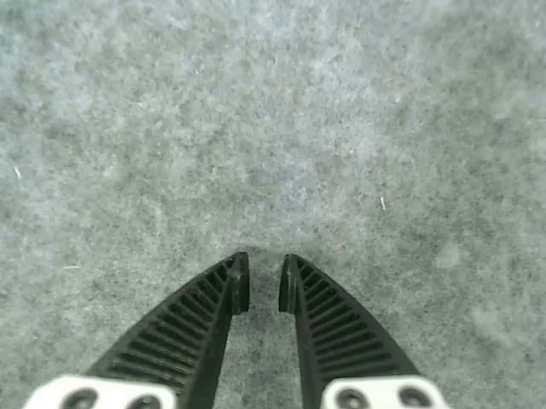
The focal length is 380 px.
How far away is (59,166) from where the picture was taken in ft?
0.385

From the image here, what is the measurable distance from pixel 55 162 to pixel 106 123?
0.019 metres

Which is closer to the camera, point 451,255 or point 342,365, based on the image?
point 342,365

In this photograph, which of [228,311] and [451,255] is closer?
[228,311]

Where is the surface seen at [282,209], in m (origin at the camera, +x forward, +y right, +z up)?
(0.124, 0.001, -0.001)

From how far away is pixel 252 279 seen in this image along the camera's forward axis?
4.91 inches

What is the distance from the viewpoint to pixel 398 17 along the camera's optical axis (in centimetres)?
12.5

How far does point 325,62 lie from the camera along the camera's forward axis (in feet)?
0.404

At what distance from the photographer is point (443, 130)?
128 millimetres

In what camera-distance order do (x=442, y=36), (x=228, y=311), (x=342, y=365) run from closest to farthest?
(x=342, y=365)
(x=228, y=311)
(x=442, y=36)

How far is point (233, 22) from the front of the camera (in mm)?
120

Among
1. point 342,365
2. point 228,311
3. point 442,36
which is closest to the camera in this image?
point 342,365

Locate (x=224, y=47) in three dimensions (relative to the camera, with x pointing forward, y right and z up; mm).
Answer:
(120, -18, 49)

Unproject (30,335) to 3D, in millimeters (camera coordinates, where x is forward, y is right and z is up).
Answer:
(120, -78, -41)

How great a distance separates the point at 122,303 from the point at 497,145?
0.133 m

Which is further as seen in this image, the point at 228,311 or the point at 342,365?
the point at 228,311

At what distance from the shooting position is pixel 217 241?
0.404 feet

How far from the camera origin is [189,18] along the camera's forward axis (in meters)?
0.119

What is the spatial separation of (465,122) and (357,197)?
44mm

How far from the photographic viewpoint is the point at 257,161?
12.3 cm

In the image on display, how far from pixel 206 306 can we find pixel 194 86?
0.067 m

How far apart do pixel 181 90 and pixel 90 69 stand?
0.089 feet

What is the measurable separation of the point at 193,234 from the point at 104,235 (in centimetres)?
2.7
